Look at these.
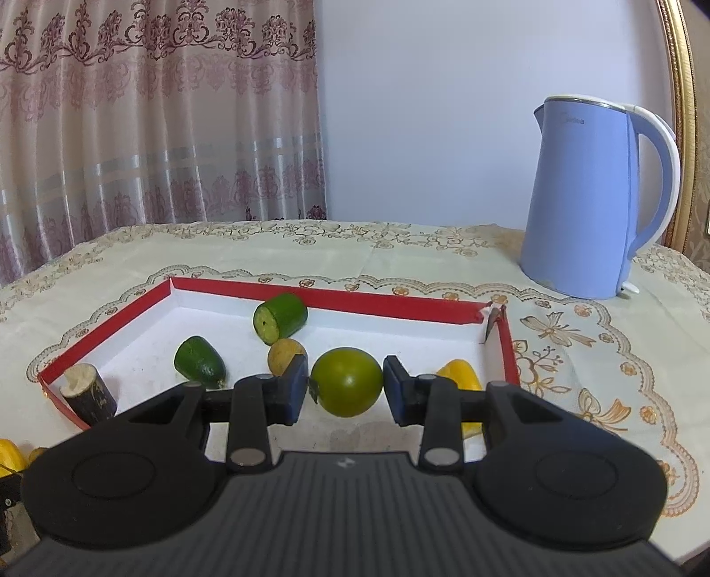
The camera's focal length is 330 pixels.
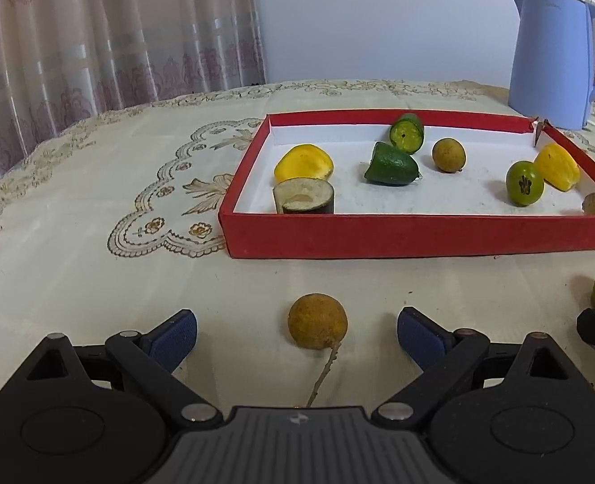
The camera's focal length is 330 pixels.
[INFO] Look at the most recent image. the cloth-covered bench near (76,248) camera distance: 0.231 m
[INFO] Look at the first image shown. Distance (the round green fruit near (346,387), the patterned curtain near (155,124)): 1.053 m
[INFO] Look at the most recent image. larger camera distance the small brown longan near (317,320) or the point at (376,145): The point at (376,145)
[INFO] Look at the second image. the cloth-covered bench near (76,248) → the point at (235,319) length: 0.163 m
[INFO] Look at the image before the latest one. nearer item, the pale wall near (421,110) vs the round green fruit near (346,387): The round green fruit
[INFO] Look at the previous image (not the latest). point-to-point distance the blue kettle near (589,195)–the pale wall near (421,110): 0.886 m
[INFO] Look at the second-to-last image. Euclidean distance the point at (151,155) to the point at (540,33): 1.290 m
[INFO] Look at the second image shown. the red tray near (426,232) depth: 0.178 m
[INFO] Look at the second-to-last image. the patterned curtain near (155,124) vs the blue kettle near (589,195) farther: The patterned curtain
